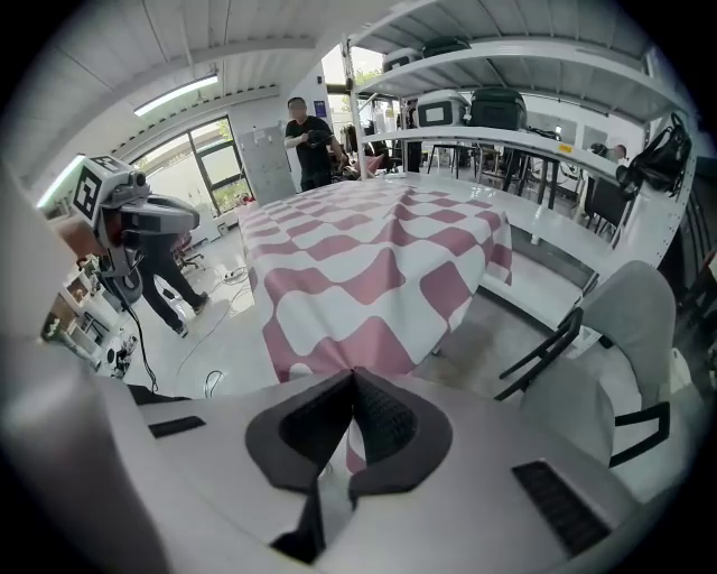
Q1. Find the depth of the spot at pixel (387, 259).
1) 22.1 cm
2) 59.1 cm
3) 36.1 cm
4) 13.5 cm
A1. 1) 22.1 cm

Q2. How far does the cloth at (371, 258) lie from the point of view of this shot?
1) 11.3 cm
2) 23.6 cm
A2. 2) 23.6 cm

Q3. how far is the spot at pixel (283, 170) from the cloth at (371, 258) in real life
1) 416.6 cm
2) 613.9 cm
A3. 1) 416.6 cm

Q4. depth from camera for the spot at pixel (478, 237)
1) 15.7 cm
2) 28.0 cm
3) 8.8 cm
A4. 2) 28.0 cm

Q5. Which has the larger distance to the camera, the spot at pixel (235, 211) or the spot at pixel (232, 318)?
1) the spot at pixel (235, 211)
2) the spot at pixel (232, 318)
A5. 1) the spot at pixel (235, 211)

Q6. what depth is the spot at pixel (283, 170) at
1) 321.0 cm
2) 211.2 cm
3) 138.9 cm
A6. 1) 321.0 cm

